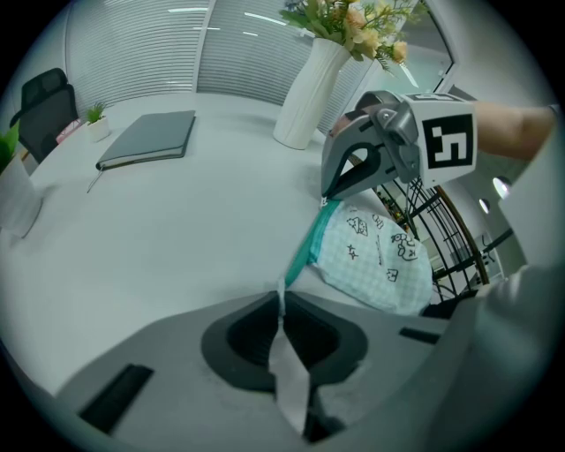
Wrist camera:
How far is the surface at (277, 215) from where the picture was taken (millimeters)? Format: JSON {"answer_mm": 156}
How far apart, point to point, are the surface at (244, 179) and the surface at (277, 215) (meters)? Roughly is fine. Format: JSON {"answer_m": 0.07}
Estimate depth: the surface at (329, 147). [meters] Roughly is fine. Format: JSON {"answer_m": 0.14}
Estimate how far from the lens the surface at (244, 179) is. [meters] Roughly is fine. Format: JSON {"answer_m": 0.17}
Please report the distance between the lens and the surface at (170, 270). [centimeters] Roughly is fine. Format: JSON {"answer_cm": 9}
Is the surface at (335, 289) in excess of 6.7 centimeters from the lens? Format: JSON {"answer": true}
